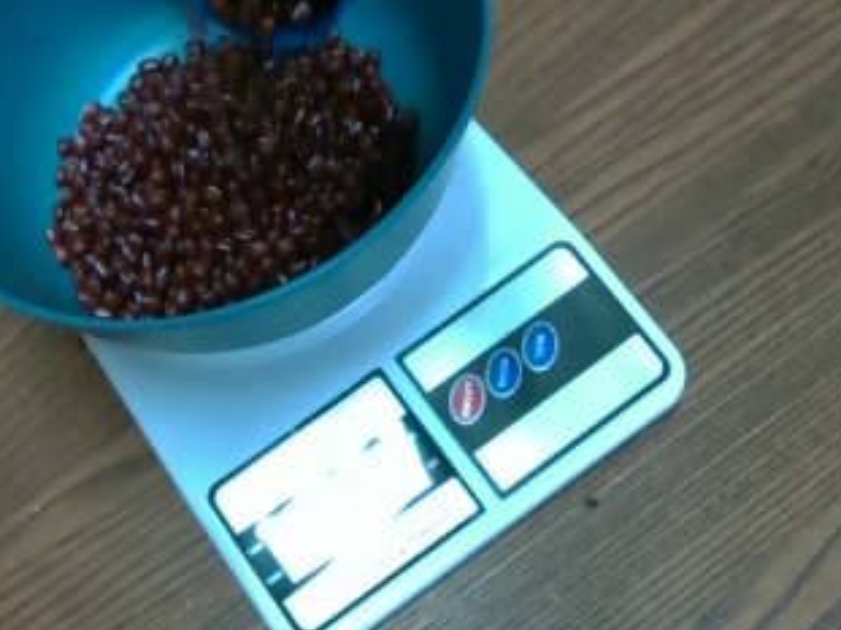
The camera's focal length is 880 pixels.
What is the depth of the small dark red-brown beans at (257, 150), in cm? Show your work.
Physical size: about 11.6 cm
Opposite edges: (55, 252), (384, 87)
Size in pixels = sqrt((384 - 55)^2 + (252 - 87)^2) = 368 px
Depth = focal length * physical size / size in pixels = 880 * 11.6 / 368 = 27.7 cm
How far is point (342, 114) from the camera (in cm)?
27.4
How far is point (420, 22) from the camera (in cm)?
27.2
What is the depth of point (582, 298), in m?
0.279
